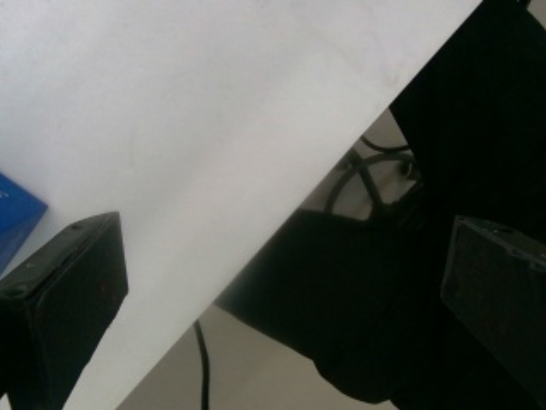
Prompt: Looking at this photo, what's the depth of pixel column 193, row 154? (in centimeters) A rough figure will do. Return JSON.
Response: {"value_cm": 24}

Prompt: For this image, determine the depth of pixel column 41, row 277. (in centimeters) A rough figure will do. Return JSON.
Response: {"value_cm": 6}

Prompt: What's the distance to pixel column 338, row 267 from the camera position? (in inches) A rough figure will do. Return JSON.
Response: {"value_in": 16}

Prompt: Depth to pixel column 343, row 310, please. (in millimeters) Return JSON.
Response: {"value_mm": 404}

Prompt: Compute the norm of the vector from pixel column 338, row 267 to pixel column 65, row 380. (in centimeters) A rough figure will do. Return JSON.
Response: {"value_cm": 36}

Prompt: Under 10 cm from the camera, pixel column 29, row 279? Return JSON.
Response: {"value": true}

